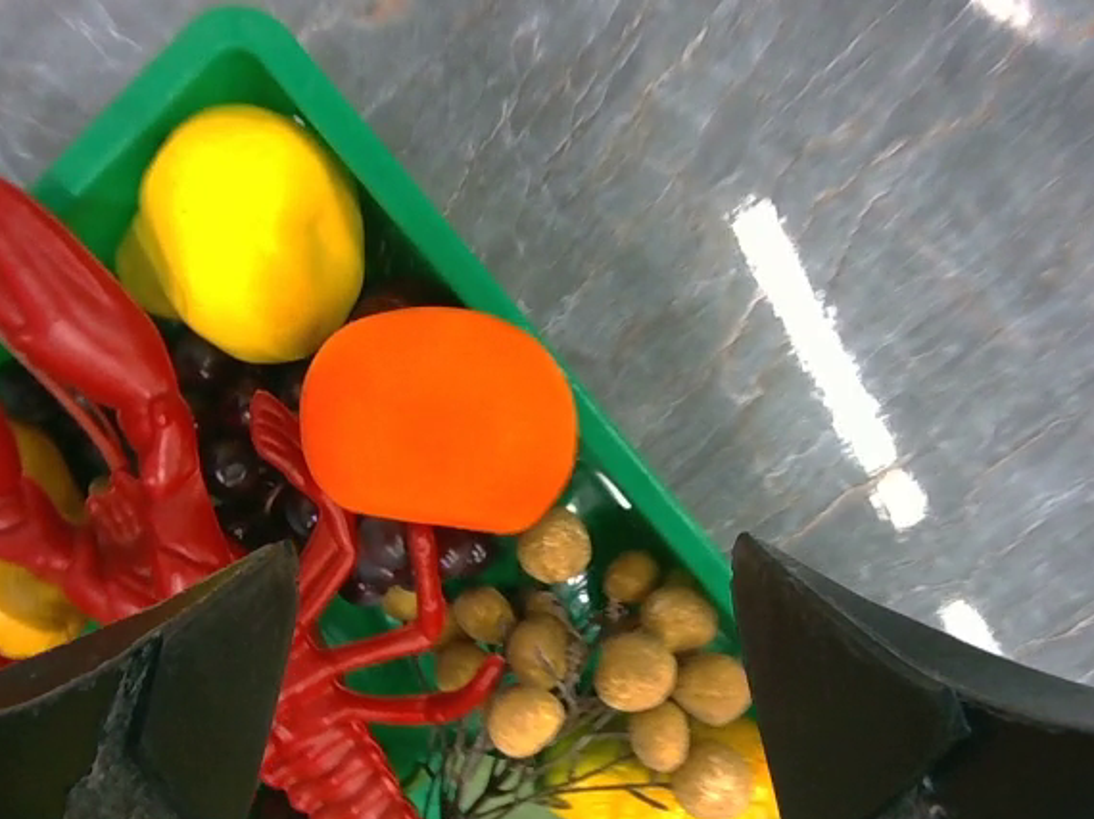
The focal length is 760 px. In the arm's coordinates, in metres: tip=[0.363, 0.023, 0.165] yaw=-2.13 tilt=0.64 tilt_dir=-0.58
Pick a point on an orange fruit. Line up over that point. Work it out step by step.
Orange fruit: at (438, 419)
Going straight down, the gripper lands at: (512, 491)
Error right in the image: about -0.018 m
Error up in the image: about 0.019 m
Image right, in the arm's axes = (cos(yaw), sin(yaw)) = (cos(-2.13), sin(-2.13)) = (-0.531, -0.848)
Image up, in the arm's axes = (-sin(yaw), cos(yaw)) = (0.848, -0.531)
Move = error right * image right + error up * image up = -0.018 * (-0.531, -0.848) + 0.019 * (0.848, -0.531) = (0.026, 0.005) m
New position = tip + move = (0.363, 0.023) + (0.026, 0.005) = (0.389, 0.028) m
Length of the move = sqrt(0.026^2 + 0.005^2) = 0.026 m
Lined up before moving (within 0.02 m)? 0.026 >= 0.02, so no
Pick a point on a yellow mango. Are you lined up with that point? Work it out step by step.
Yellow mango: at (250, 231)
Going straight down, the gripper lands at: (512, 491)
Error right in the image: about -0.074 m
Error up in the image: about 0.067 m
Image right, in the arm's axes = (cos(yaw), sin(yaw)) = (cos(-2.13), sin(-2.13)) = (-0.531, -0.848)
Image up, in the arm's axes = (-sin(yaw), cos(yaw)) = (0.848, -0.531)
Move = error right * image right + error up * image up = -0.074 * (-0.531, -0.848) + 0.067 * (0.848, -0.531) = (0.096, 0.027) m
New position = tip + move = (0.363, 0.023) + (0.096, 0.027) = (0.459, 0.050) m
Length of the move = sqrt(0.096^2 + 0.027^2) = 0.100 m
Lined up (within 0.02 m)? 0.100 >= 0.02, so no
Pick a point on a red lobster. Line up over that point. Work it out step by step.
Red lobster: at (177, 484)
Going straight down, the gripper lands at: (512, 491)
Error right in the image: about -0.102 m
Error up in the image: about -0.007 m
Image right, in the arm's axes = (cos(yaw), sin(yaw)) = (cos(-2.13), sin(-2.13)) = (-0.531, -0.848)
Image up, in the arm's axes = (-sin(yaw), cos(yaw)) = (0.848, -0.531)
Move = error right * image right + error up * image up = -0.102 * (-0.531, -0.848) + (-0.007) * (0.848, -0.531) = (0.048, 0.090) m
New position = tip + move = (0.363, 0.023) + (0.048, 0.090) = (0.411, 0.113) m
Length of the move = sqrt(0.048^2 + 0.090^2) = 0.102 m
Lined up before moving (within 0.02 m)? 0.102 >= 0.02, so no
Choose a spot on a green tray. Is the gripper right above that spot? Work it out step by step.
Green tray: at (244, 39)
Going straight down, the gripper lands at: (512, 491)
Error right in the image: about -0.073 m
Error up in the image: about 0.119 m
Image right, in the arm's axes = (cos(yaw), sin(yaw)) = (cos(-2.13), sin(-2.13)) = (-0.531, -0.848)
Image up, in the arm's axes = (-sin(yaw), cos(yaw)) = (0.848, -0.531)
Move = error right * image right + error up * image up = -0.073 * (-0.531, -0.848) + 0.119 * (0.848, -0.531) = (0.140, -0.001) m
New position = tip + move = (0.363, 0.023) + (0.140, -0.001) = (0.503, 0.022) m
Length of the move = sqrt(0.140^2 + (-0.001)^2) = 0.140 m
Lined up (within 0.02 m)? 0.140 >= 0.02, so no
